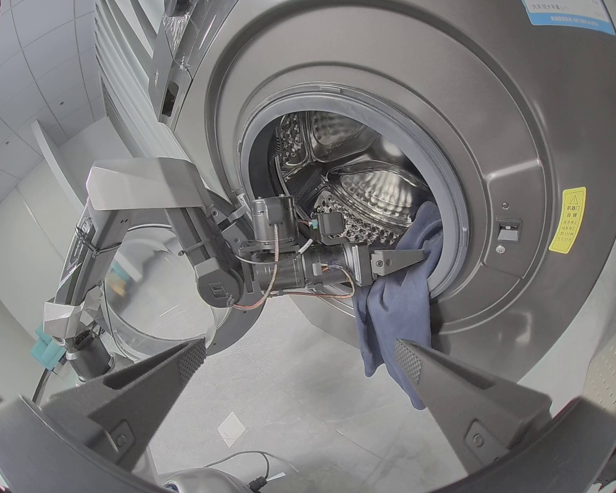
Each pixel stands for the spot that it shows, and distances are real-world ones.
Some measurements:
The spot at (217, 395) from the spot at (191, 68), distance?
Approx. 92.4 centimeters.
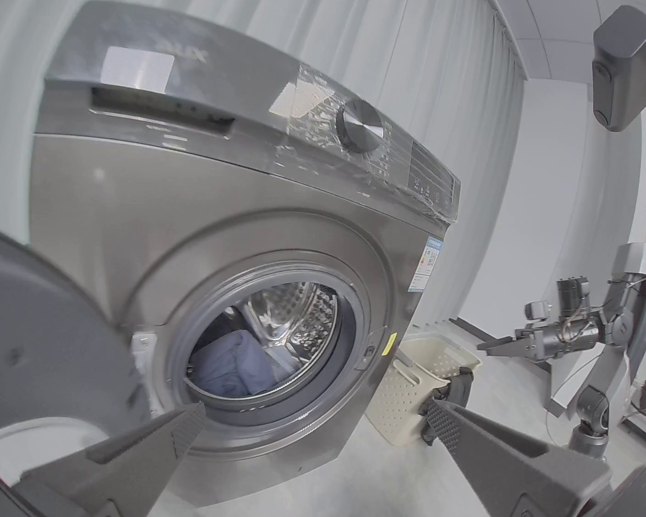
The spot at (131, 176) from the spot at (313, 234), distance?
Approx. 19.7 centimeters.
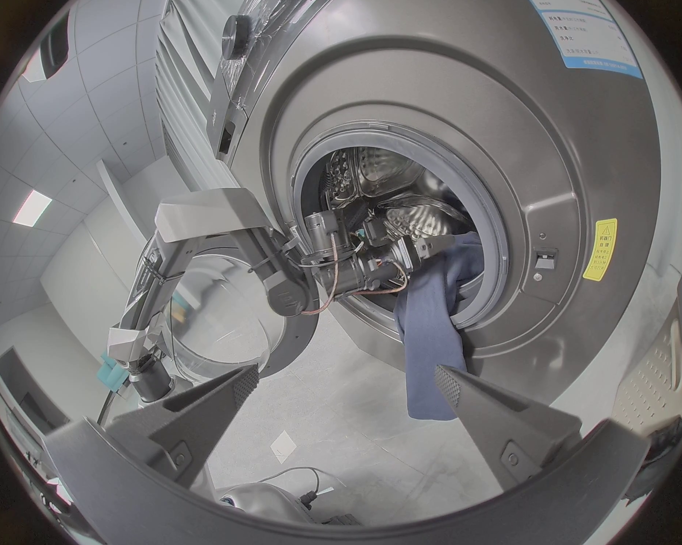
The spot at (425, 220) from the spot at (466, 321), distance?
Approx. 34.8 centimeters.
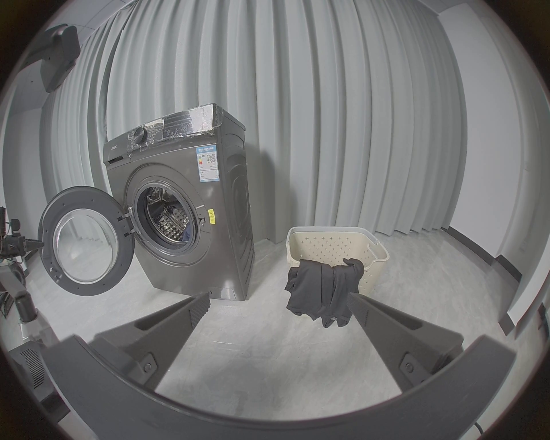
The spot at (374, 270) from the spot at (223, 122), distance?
Approx. 73.1 centimeters.
